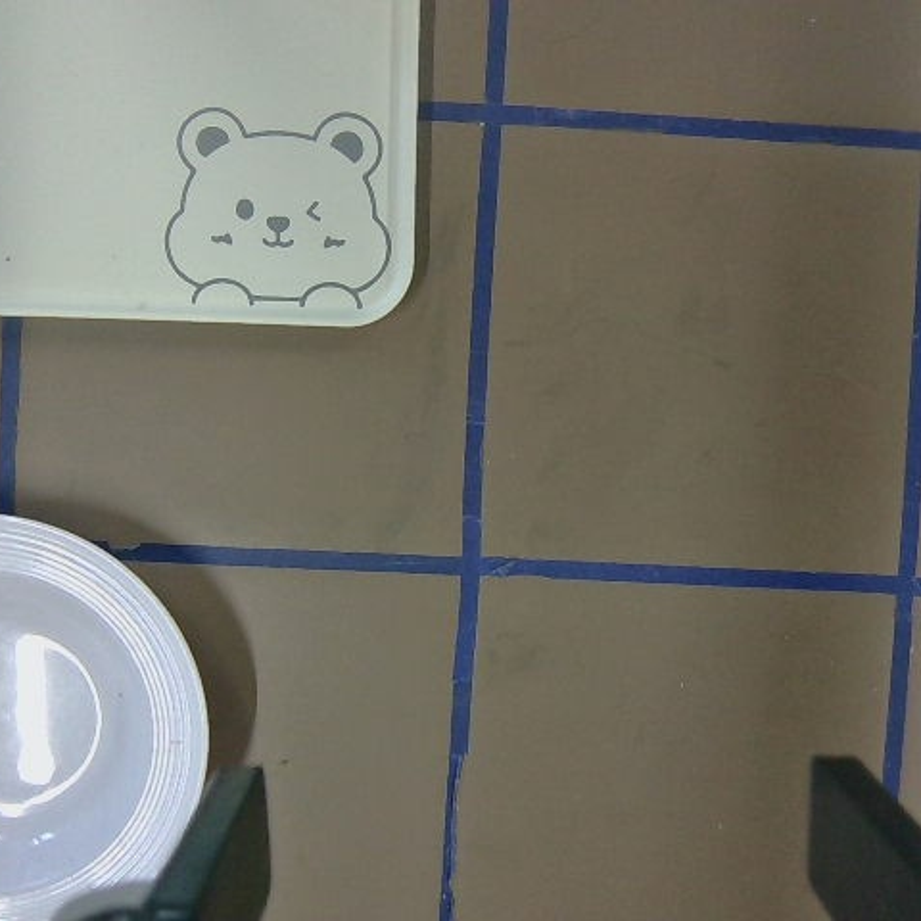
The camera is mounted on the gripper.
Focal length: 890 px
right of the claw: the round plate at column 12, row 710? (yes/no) no
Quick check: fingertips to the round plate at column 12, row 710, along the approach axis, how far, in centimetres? 29.7 cm in the pointing direction.
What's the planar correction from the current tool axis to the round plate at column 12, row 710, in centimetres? Move the gripper 25.2 cm left and 10.8 cm down.
